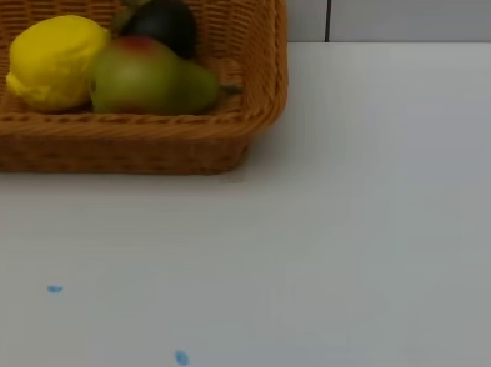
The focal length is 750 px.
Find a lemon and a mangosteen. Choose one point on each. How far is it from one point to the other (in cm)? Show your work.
Lemon: at (53, 60), depth ≈ 53.2 cm
Mangosteen: at (159, 20), depth ≈ 55.9 cm
Gap in the image plane ≈ 8.0 cm
Depth gap = 55.9 - 53.2 = 2.7 cm
Straight-line distance = √(gap in the image plane² + depth gap²) = √(8.0² + 2.7²) = 8.4 cm
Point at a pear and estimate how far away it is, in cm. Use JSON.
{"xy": [149, 76], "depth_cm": 50.8}
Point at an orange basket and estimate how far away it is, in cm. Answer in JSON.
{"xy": [71, 145], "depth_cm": 51.6}
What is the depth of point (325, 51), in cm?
66.6
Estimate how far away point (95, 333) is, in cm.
45.5
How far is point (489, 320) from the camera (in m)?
0.455
